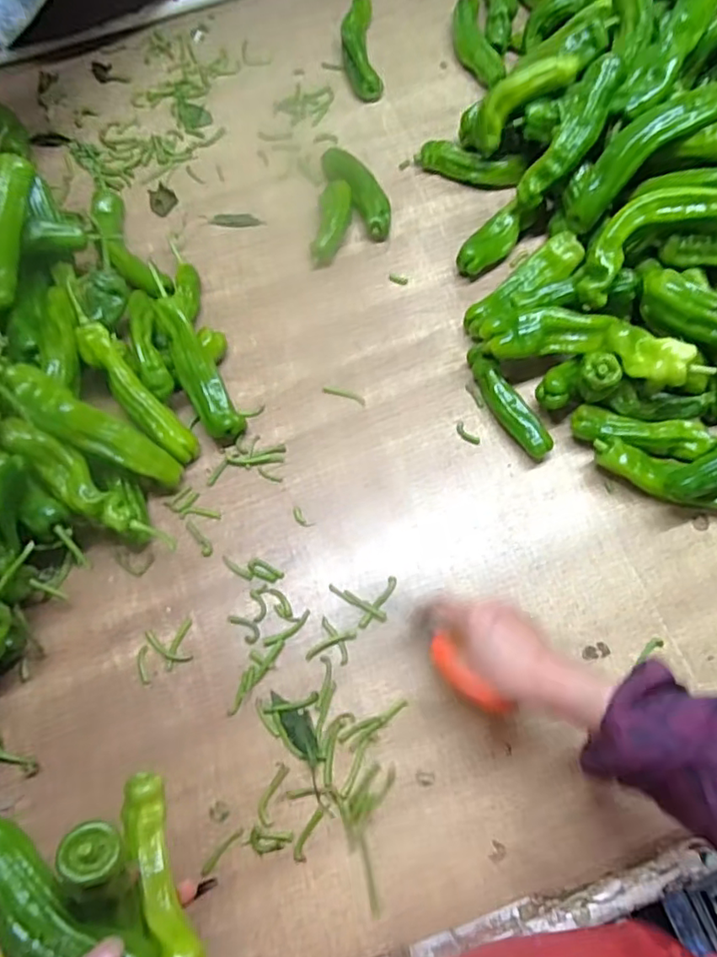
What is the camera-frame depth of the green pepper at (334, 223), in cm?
67.8
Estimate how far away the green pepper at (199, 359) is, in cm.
58.6
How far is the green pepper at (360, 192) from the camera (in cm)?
69.2
